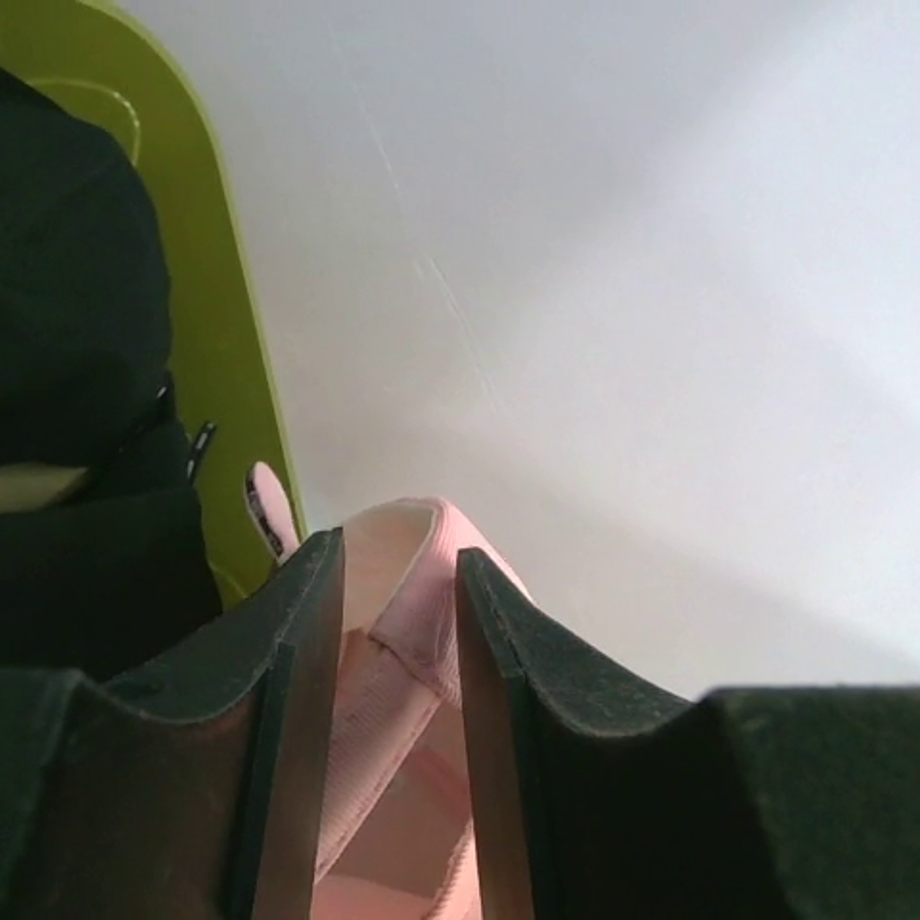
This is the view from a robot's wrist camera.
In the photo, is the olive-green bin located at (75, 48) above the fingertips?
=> yes
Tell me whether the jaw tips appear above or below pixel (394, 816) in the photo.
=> above
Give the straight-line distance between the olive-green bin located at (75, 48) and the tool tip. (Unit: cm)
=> roughly 39.2 cm
